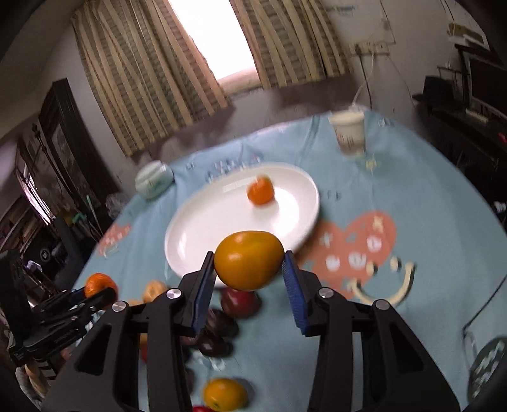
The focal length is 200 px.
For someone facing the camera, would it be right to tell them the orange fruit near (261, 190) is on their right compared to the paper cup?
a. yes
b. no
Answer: a
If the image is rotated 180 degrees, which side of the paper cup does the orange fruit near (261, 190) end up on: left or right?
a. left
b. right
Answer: b
